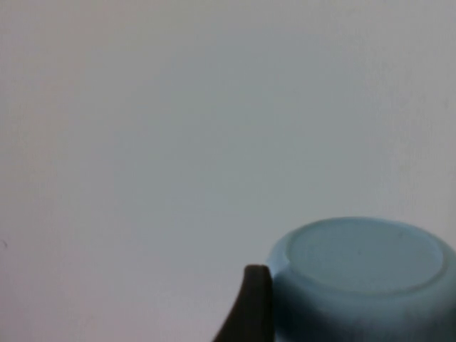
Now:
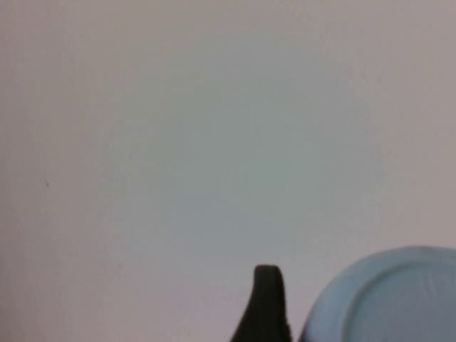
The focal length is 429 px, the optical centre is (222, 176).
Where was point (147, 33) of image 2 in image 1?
[70, 80]
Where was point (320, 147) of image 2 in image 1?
[256, 168]
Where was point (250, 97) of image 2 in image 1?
[181, 129]
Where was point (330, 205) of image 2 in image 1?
[275, 223]
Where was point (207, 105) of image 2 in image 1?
[141, 143]
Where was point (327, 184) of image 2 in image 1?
[268, 202]
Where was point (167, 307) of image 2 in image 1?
out of view
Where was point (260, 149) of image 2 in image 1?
[199, 178]
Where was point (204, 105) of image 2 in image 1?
[138, 142]
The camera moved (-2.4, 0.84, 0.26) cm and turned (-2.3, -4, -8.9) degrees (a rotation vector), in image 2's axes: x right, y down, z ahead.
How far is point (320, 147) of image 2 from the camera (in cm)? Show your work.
In image 1: (256, 168)
Lens distortion: small
Corrected for the turn = (256, 168) rotated by (2.3, 4, 8.9) degrees = (288, 158)
Shift in x = 288 - 320 = -32 px
Pixels from centre = 288 - 222 = 66 px
Depth = (focal length * move right - pixels from centre * move ahead) / shift = (429 * (-2.4) - 66 * 0.26) / (-32) = (-1029.6 - 17.16) / (-32) = -1046.76 / (-32) = 32.7 cm
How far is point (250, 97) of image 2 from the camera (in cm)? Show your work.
In image 1: (181, 129)
Lens distortion: small
Corrected for the turn = (181, 129) rotated by (2.3, 4, 8.9) degrees = (220, 108)
Shift in x = 220 - 250 = -30 px
Pixels from centre = 220 - 222 = -2 px
Depth = (focal length * move right - pixels from centre * move ahead) / shift = (429 * (-2.4) - (-2) * 0.26) / (-30) = (-1029.6 - (-0.52)) / (-30) = -1029.08 / (-30) = 34.3 cm
